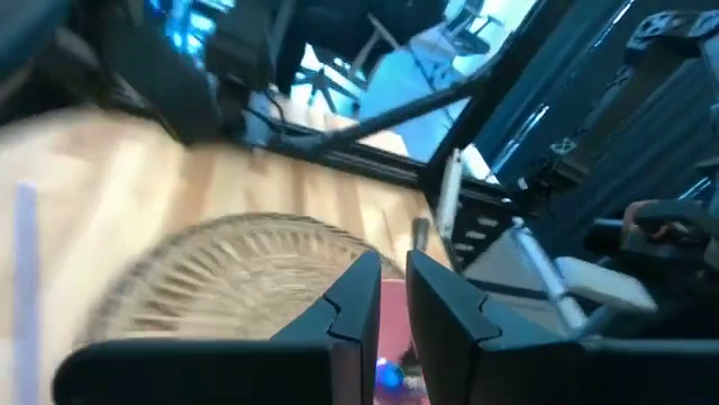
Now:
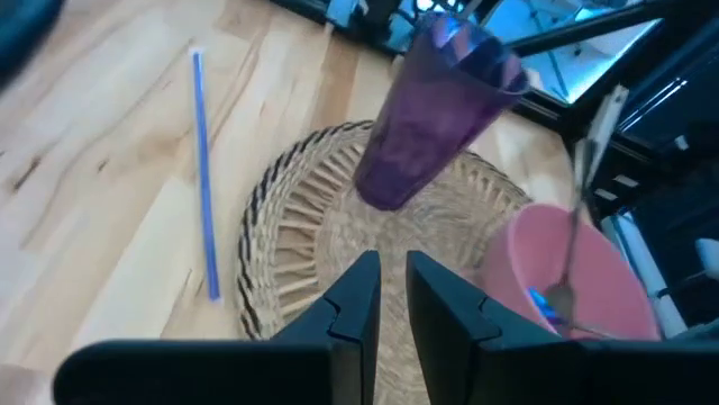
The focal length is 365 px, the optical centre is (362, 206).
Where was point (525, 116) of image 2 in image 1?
[388, 181]
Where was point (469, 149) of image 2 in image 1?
[334, 227]
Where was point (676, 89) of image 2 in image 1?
[539, 118]
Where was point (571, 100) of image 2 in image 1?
[426, 160]
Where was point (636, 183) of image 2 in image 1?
[494, 223]
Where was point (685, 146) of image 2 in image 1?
[526, 186]
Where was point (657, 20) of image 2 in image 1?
[469, 97]
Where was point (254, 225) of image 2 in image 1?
hidden
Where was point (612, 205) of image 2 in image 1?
[484, 240]
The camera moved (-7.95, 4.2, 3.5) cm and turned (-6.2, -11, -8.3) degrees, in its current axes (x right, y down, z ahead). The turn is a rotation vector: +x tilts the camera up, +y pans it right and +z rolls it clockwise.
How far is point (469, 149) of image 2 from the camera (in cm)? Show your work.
Match in image 1: (334, 227)
Lens distortion: small
With the camera's turn undone = (334, 227) rotated by (6.2, 11, 8.3) degrees = (404, 188)
Parallax in x = 404 − 469 = -65 px
Pixels from centre = 404 − 362 = 42 px
Depth = (focal length × move right − pixels from centre × move ahead) ÷ parallax = (365 × (-7.95) − 42 × 3.5) ÷ (-65) = (-2901.75 − 147) ÷ (-65) = -3048.75 ÷ (-65) = 46.9 cm
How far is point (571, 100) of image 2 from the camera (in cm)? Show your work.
Match in image 1: (426, 160)
Lens distortion: small
With the camera's turn undone = (426, 160) rotated by (6.2, 11, 8.3) degrees = (513, 131)
Parallax in x = 513 − 571 = -58 px
Pixels from centre = 513 − 362 = 151 px
Depth = (focal length × move right − pixels from centre × move ahead) ÷ parallax = (365 × (-7.95) − 151 × 3.5) ÷ (-58) = (-2901.75 − 528.5) ÷ (-58) = -3430.25 ÷ (-58) = 59.1 cm
